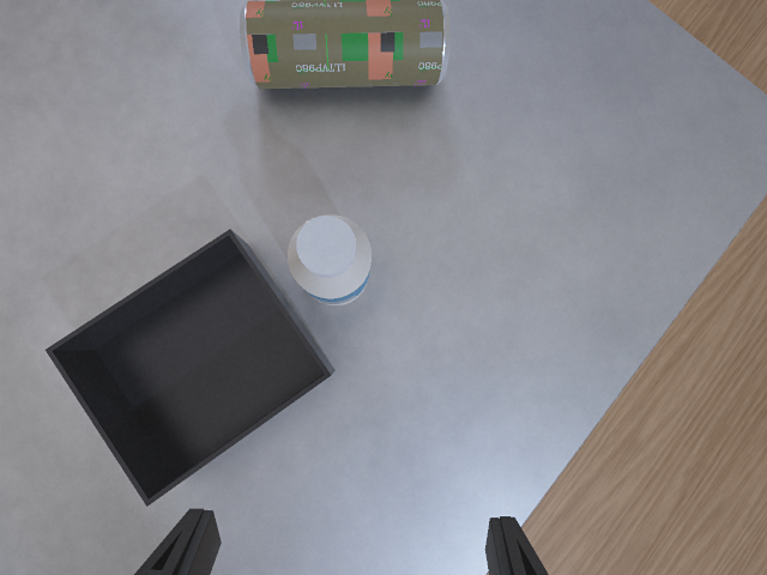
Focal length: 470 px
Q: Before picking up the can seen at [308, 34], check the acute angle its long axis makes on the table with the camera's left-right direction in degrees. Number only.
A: 3
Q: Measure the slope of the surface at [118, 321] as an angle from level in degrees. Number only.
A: 90
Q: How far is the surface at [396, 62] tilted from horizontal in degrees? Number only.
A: 58
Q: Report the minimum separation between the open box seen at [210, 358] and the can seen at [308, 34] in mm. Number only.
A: 105
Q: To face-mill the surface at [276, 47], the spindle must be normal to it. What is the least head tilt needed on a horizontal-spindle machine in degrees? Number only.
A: 55
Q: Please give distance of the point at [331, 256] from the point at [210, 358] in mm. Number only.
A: 138
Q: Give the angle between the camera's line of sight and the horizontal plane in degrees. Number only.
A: 83
